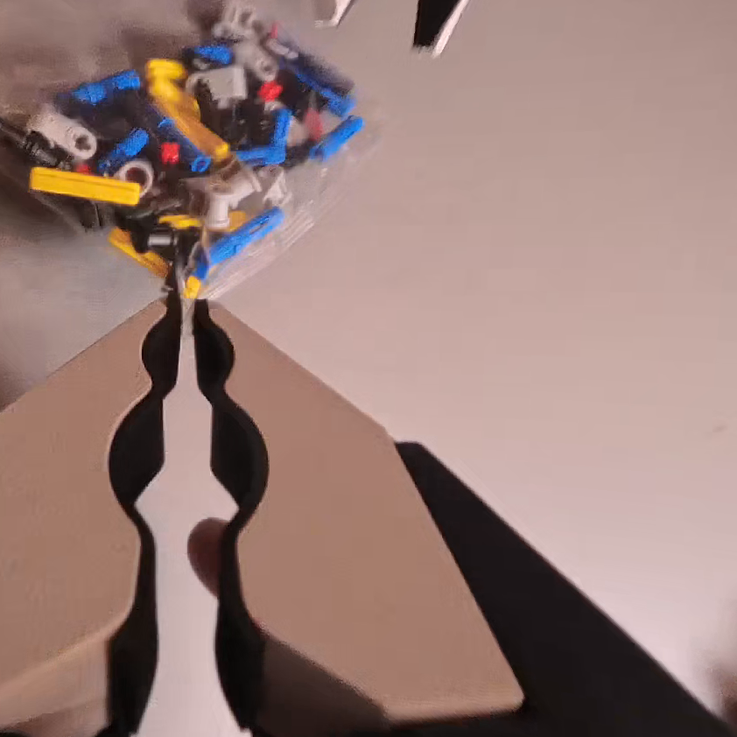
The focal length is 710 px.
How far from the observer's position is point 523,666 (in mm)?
73

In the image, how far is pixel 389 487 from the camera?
9.1cm

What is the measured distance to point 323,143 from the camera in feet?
0.601

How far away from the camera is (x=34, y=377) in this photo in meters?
0.153

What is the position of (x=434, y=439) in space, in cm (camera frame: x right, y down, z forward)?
(1.6, 2.1, 21.8)

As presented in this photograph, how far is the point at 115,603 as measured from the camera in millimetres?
68

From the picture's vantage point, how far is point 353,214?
21.5 centimetres

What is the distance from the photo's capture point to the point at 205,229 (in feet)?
0.501

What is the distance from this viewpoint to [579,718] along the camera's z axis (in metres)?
0.069

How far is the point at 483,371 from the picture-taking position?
0.765ft
